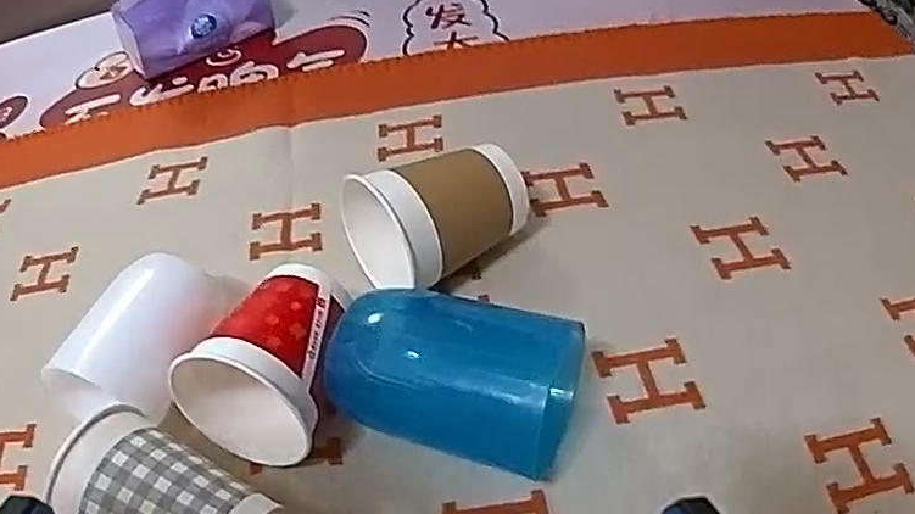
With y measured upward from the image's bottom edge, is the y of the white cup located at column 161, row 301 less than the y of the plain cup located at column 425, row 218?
yes
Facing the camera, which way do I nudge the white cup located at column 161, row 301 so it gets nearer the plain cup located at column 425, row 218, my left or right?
left
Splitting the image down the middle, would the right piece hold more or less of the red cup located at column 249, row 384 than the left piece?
less
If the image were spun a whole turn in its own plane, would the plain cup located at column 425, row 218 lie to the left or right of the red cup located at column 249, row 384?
right
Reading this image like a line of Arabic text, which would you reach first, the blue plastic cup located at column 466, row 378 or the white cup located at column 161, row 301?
the blue plastic cup
